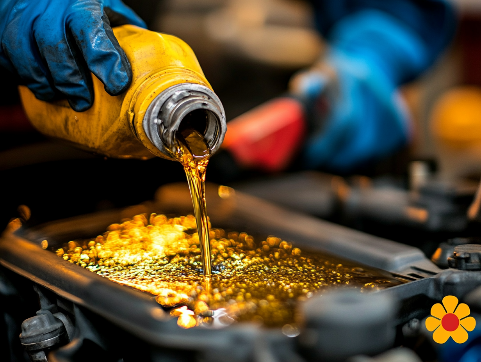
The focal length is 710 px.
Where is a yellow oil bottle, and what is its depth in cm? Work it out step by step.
Pixel: (140, 105)
Edge pixels: (36, 127), (209, 87)
Apparent size = sqrt((209 - 36)^2 + (127 - 87)^2) = 178 px
Actual size: about 12.5 cm
Depth = focal length * actual size / apparent size = 710 * 12.5 / 178 = 49.9 cm
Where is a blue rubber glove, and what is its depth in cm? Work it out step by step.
Pixel: (360, 91)
Edge pixels: (335, 170), (385, 13)
Apparent size = sqrt((385 - 335)^2 + (170 - 13)^2) = 165 px
Actual size: about 23.9 cm
Depth = focal length * actual size / apparent size = 710 * 23.9 / 165 = 102.8 cm
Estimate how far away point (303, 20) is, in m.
1.184
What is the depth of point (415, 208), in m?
0.649
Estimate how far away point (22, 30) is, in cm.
52.3
